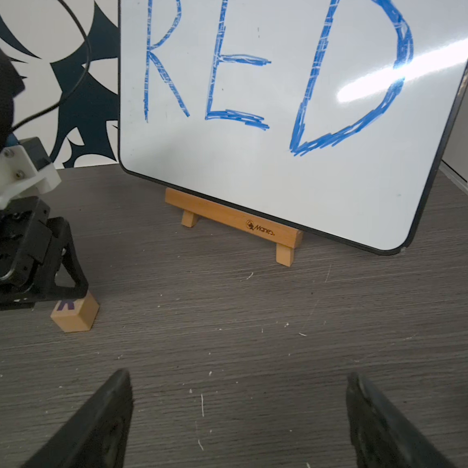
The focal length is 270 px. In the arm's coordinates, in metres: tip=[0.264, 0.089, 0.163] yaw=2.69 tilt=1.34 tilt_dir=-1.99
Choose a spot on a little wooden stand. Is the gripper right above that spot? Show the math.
Little wooden stand: at (198, 207)
Where the gripper would land: below the image
Error right in the image ≈ -0.082 m
Error up in the image ≈ 0.246 m
Image right, in the arm's axes = (cos(yaw), sin(yaw)) = (cos(2.69), sin(2.69)) = (-0.900, 0.436)
Image up, in the arm's axes = (-sin(yaw), cos(yaw)) = (-0.436, -0.900)
Move = error right * image right + error up * image up = -0.082 * (-0.900, 0.436) + 0.246 * (-0.436, -0.900) = (-0.033, -0.257) m
Goal = tip + move = (0.264, 0.089) + (-0.033, -0.257) = (0.231, -0.168) m
Distance to move = sqrt((-0.033)^2 + (-0.257)^2) = 0.259 m
Lined up (within 0.02 m)? 0.259 >= 0.02, so no
